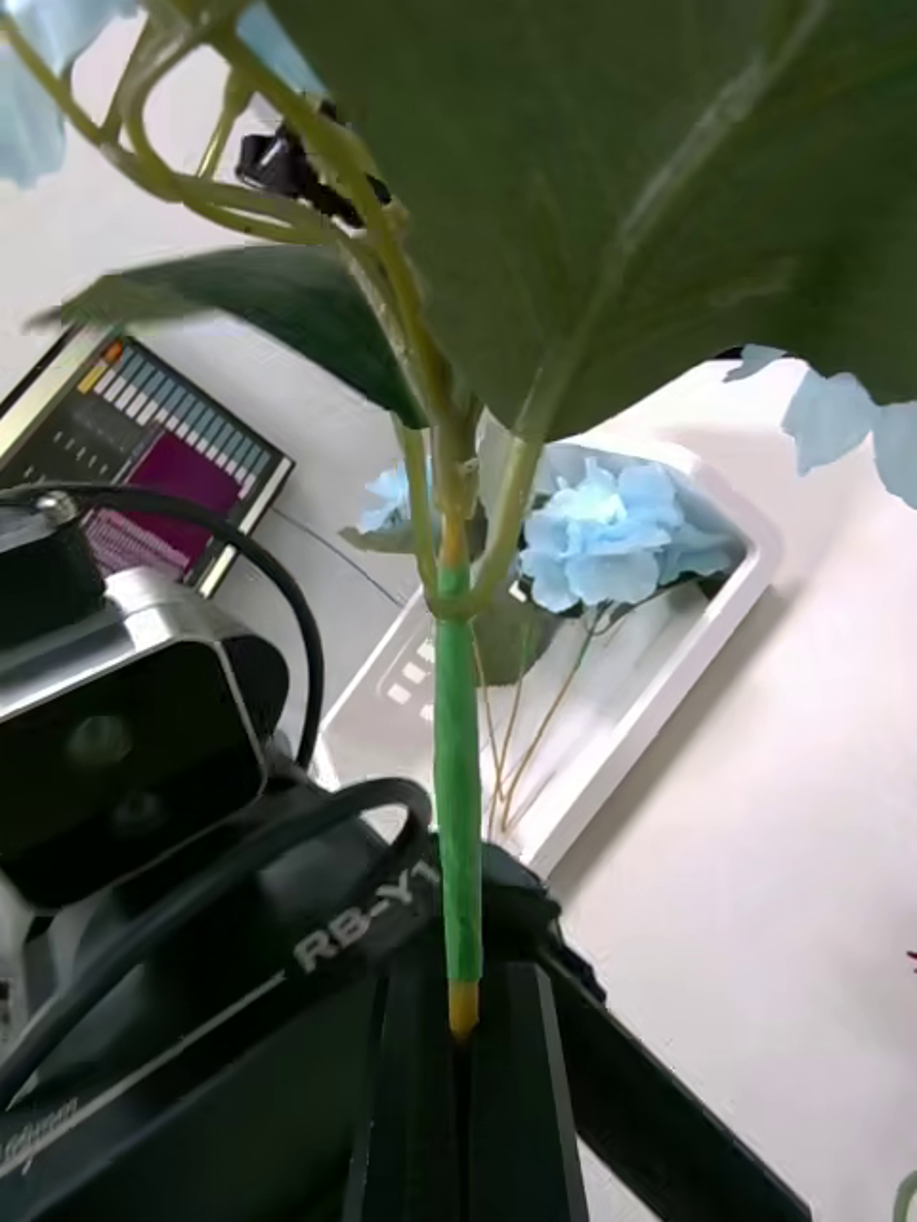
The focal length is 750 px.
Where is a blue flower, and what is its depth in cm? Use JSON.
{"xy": [635, 531], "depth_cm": 47.5}
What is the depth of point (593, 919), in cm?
48.7
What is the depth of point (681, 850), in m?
0.464
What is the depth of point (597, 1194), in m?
0.389
